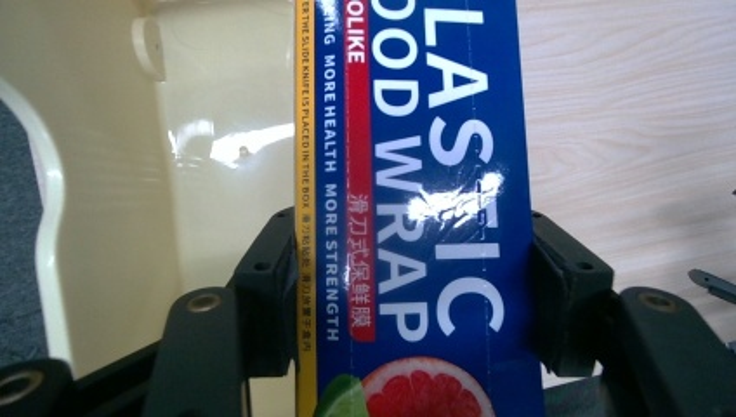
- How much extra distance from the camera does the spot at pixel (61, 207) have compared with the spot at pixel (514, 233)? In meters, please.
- 0.110 m
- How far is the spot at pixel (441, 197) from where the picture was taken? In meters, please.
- 0.088 m
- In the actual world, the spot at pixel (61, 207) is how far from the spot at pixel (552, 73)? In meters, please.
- 0.433 m
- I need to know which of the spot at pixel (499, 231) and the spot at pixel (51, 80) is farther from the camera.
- the spot at pixel (51, 80)
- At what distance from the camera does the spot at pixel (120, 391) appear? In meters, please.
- 0.065 m
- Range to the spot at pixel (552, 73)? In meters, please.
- 0.394 m
